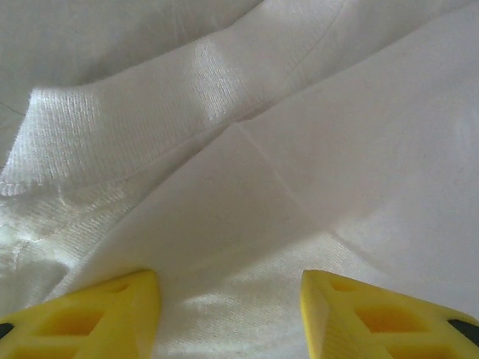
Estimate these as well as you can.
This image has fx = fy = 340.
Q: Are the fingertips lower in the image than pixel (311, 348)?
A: No
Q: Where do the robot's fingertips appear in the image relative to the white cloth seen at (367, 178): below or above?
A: Below
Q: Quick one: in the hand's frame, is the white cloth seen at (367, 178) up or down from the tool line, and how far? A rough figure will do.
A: Up: 1 centimeter
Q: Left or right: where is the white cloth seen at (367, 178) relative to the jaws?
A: Right
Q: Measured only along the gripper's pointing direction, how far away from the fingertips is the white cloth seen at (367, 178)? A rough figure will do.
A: 4 centimeters
